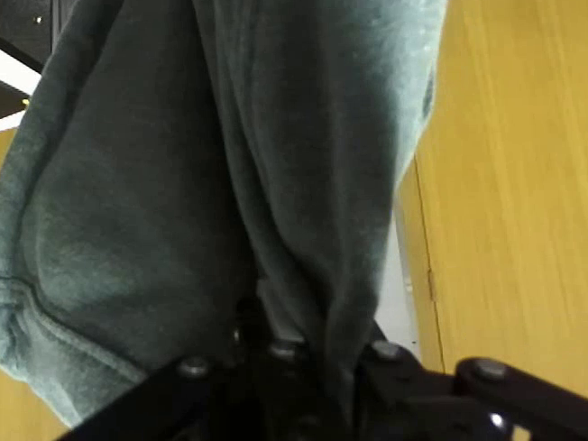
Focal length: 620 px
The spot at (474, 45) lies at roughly 2.40 m from the camera.
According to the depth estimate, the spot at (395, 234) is 2.37 m from the camera.
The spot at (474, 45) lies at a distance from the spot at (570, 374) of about 1.17 m.
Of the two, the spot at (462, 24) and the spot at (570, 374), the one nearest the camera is the spot at (570, 374).
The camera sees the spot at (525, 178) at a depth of 2.26 m.
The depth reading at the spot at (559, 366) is 2.11 m.
